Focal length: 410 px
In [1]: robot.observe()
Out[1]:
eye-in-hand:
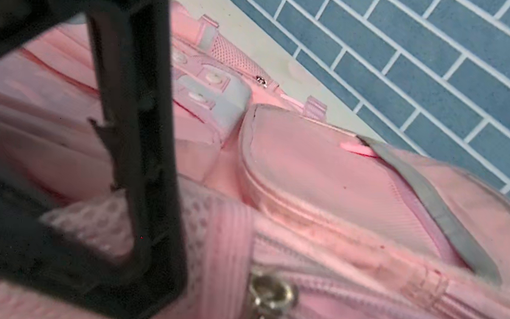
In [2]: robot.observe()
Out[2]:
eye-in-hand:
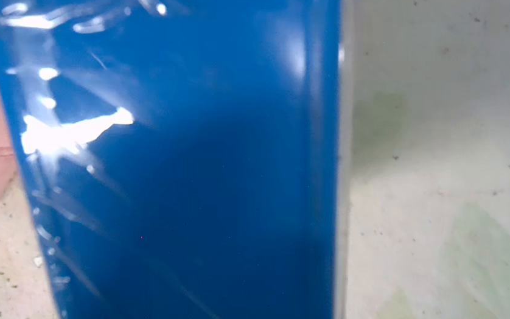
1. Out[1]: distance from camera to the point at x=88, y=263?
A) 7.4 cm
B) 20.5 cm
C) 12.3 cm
A)
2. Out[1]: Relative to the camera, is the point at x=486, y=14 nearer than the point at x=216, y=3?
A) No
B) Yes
B)
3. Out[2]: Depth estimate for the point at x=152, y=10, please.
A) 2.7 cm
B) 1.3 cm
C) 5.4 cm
C)
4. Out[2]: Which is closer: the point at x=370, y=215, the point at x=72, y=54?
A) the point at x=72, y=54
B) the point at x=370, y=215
A)
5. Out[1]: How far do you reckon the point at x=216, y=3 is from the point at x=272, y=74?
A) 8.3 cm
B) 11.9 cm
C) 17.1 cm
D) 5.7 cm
C)
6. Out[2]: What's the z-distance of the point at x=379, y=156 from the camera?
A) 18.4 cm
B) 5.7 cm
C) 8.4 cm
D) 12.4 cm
A)
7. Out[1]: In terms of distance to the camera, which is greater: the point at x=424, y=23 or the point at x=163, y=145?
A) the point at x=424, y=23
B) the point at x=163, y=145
A)
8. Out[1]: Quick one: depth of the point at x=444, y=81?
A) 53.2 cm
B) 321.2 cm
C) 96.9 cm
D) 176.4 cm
A)
